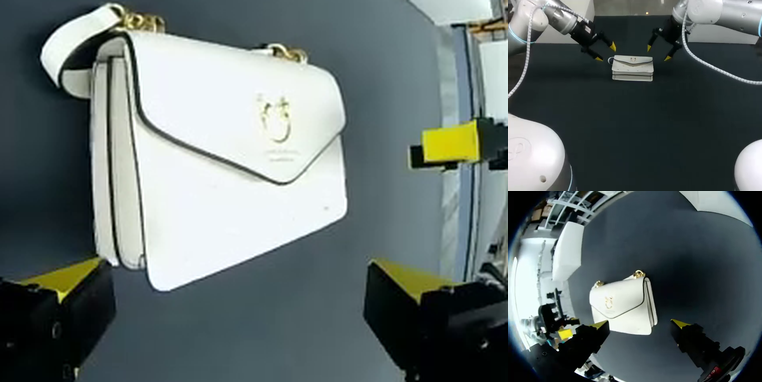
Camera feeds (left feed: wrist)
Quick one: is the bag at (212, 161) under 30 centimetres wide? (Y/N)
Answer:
Y
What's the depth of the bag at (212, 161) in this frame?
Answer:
21.1 centimetres
